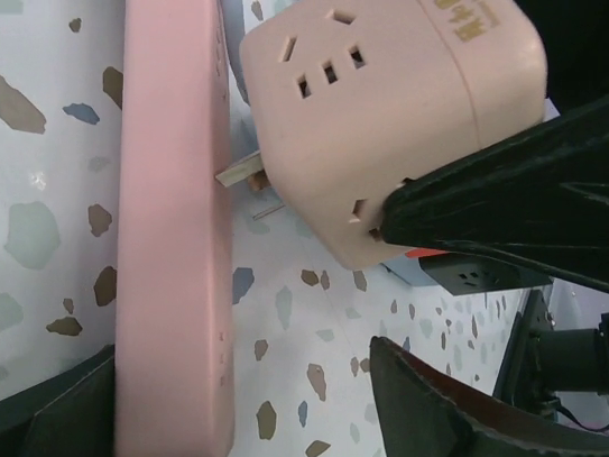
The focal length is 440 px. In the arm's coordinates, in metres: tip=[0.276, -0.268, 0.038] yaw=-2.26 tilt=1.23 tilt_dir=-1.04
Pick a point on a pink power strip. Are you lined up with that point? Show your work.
Pink power strip: at (174, 341)
Where the gripper would land if lowered straight down: (200, 350)
Offset right in the image ≈ -0.039 m
Offset up in the image ≈ -0.003 m
Image right, in the arm's axes = (cos(yaw), sin(yaw)) = (cos(-2.26), sin(-2.26)) = (-0.636, -0.772)
Image up, in the arm's axes = (-sin(yaw), cos(yaw)) = (0.772, -0.636)
Move = offset right × image right + offset up × image up = -0.039 × (-0.636, -0.772) + (-0.003) × (0.772, -0.636) = (0.022, 0.032) m
Goal = tip + move = (0.276, -0.268) + (0.022, 0.032) = (0.298, -0.236) m
Length of the move = √(0.022² + 0.032²) = 0.039 m
Lined up (within 0.02 m)? 0.039 ≥ 0.02, so no
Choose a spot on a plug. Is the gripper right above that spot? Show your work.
Plug: at (372, 92)
Where the gripper would land if lowered straight down: (200, 350)
Offset right in the image ≈ -0.035 m, ignoring height (the point only appears right of the landing spot because of the viewpoint)
Offset up in the image ≈ 0.042 m
Image right, in the arm's axes = (cos(yaw), sin(yaw)) = (cos(-2.26), sin(-2.26)) = (-0.636, -0.772)
Image up, in the arm's axes = (-sin(yaw), cos(yaw)) = (0.772, -0.636)
Move = offset right × image right + offset up × image up = -0.035 × (-0.636, -0.772) + 0.042 × (0.772, -0.636) = (0.055, 0.000) m
Goal = tip + move = (0.276, -0.268) + (0.055, 0.000) = (0.331, -0.268) m
Length of the move = √(0.055² + 0.000²) = 0.055 m
Lined up (within 0.02 m)? 0.055 ≥ 0.02, so no
